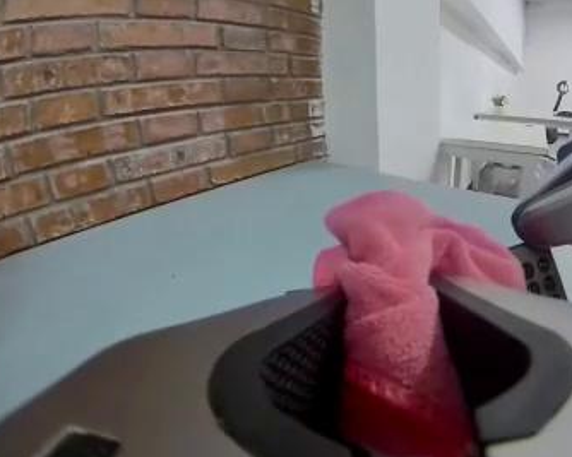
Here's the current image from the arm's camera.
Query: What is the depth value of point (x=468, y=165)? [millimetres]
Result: 1626 millimeters.
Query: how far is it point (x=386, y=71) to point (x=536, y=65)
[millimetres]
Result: 4870 millimeters.
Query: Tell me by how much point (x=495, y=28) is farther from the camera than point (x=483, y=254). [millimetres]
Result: 987 millimeters.
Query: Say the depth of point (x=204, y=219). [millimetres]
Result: 451 millimeters.
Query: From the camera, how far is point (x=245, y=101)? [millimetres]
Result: 541 millimeters.
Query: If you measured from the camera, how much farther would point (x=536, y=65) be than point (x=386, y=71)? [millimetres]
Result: 1866 millimeters.
